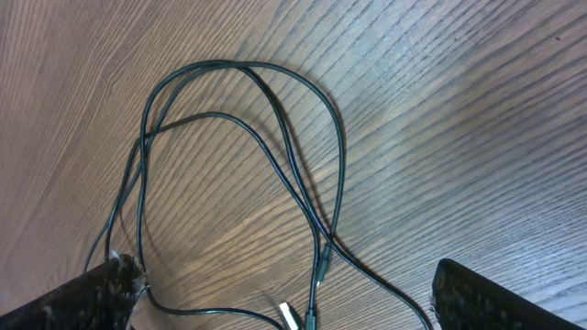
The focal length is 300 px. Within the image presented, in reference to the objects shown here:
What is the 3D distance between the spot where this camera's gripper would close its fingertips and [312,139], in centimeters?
16.1

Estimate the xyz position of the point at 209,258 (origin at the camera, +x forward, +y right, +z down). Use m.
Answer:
(0.333, -0.091, 0.106)

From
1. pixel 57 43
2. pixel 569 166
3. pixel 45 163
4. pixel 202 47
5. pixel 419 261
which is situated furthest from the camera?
pixel 45 163

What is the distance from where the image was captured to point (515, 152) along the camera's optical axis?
0.19 metres

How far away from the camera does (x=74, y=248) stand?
44.5cm

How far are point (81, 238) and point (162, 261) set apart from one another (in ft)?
0.52

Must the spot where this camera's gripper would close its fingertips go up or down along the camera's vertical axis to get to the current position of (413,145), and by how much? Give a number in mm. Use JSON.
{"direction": "up", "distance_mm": 48}

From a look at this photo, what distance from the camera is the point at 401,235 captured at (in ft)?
0.78

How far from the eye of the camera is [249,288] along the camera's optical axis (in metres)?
0.32

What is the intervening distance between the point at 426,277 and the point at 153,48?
0.32m

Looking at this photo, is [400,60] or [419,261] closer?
[400,60]

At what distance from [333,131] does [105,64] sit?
256 millimetres

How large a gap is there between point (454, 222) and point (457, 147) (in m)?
0.06

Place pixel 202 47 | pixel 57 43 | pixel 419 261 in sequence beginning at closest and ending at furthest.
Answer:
pixel 419 261, pixel 202 47, pixel 57 43

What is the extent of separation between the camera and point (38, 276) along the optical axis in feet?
1.70

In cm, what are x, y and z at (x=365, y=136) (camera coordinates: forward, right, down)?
(22.7, 5.7, -2.1)

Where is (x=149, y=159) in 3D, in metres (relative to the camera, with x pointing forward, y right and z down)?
(0.327, -0.156, -0.005)

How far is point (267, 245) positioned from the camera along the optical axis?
295 mm

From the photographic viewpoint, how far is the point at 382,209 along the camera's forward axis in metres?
0.24

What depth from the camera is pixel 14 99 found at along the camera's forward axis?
399mm

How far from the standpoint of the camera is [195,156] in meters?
0.30

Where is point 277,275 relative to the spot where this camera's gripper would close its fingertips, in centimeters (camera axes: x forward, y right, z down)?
(20.6, -1.3, 7.8)

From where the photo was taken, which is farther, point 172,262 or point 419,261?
point 172,262

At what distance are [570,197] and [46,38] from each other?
51.1 centimetres

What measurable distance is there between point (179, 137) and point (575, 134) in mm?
310

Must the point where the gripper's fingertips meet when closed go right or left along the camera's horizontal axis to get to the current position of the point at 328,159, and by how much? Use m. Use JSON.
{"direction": "right", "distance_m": 0.031}

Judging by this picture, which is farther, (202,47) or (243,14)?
(202,47)
